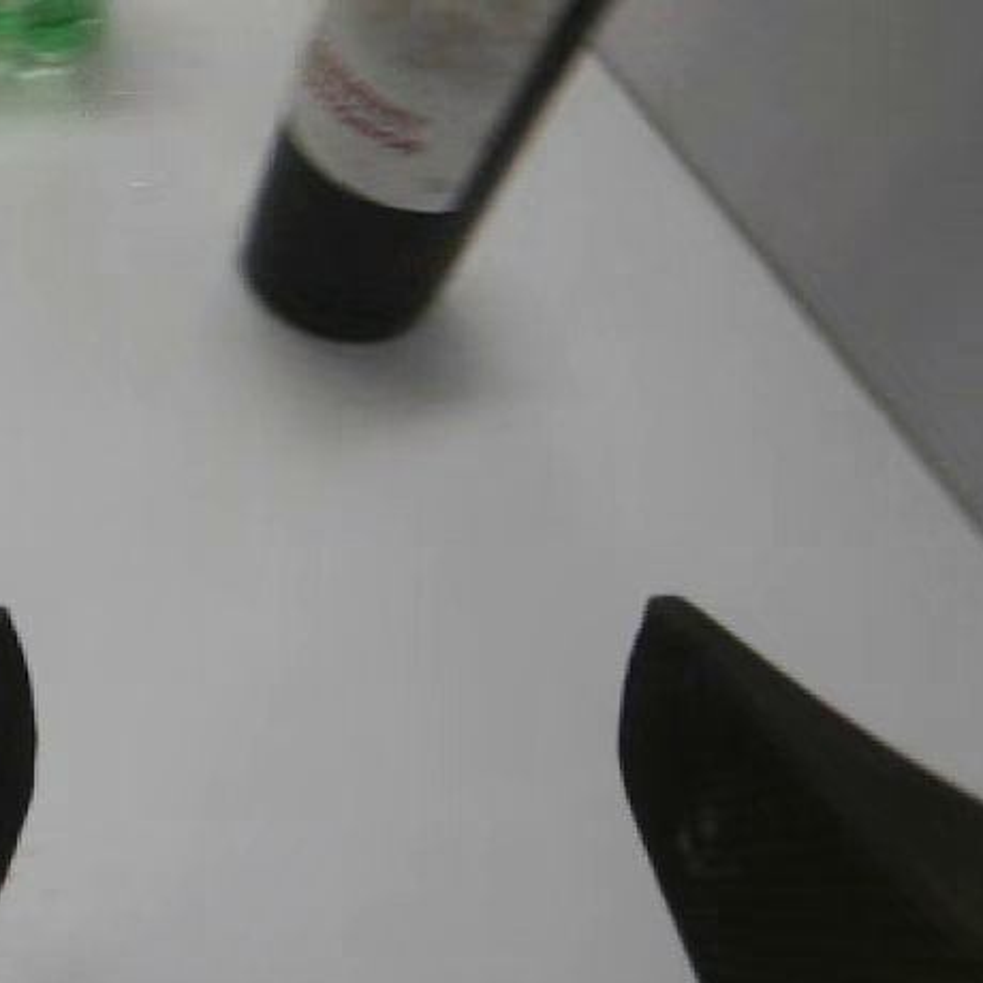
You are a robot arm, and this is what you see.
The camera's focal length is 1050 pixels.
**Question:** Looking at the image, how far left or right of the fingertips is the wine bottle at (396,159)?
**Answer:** right: 1.7 cm

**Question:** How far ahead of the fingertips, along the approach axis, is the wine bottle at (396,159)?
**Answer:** 15.7 cm

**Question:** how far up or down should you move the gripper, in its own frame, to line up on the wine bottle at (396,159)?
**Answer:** up: 3.8 cm

